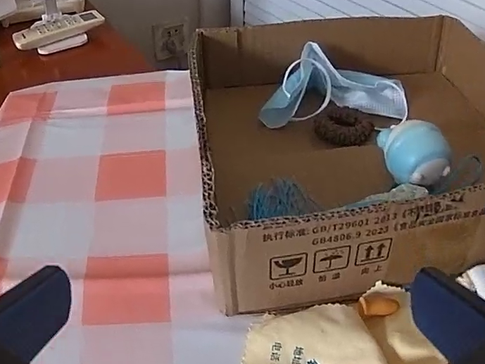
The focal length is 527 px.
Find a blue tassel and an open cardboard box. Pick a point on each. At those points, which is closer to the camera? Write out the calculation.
Blue tassel: at (280, 201), depth ≈ 34.7 cm
Open cardboard box: at (232, 125), depth ≈ 43.4 cm
Comparison: 34.7 < 43.4
Closer to the camera: blue tassel
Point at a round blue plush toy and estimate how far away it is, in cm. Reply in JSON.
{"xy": [413, 152], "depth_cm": 33.6}
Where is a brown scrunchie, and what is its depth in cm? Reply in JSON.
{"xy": [339, 125], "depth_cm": 40.5}
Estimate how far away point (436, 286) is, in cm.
11.5
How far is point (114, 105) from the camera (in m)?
0.48
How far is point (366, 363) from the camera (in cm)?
25.9
